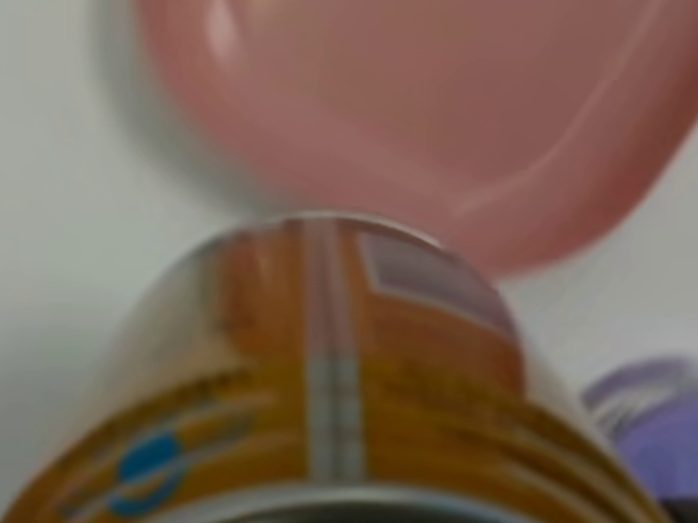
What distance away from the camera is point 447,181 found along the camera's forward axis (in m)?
0.285

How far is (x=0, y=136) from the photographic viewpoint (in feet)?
0.933

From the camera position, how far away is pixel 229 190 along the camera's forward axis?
28.6 cm

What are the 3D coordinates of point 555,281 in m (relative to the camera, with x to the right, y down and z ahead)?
(0.052, 0.005, 0.290)

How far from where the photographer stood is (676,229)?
0.288m

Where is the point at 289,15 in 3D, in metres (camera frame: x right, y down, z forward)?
(-0.015, -0.060, 0.280)

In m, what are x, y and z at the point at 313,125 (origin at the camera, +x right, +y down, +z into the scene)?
(-0.009, -0.034, 0.281)

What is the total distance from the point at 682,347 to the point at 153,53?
0.496 feet

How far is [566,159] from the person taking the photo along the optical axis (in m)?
0.286

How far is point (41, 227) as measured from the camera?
28.8cm

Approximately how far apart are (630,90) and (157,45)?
0.381ft

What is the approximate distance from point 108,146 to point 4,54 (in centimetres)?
3.4

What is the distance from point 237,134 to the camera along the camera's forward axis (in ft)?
0.912

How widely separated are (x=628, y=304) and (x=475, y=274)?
0.043 meters

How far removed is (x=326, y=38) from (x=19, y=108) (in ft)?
0.261

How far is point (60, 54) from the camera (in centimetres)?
28.1

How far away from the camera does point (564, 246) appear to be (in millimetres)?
286
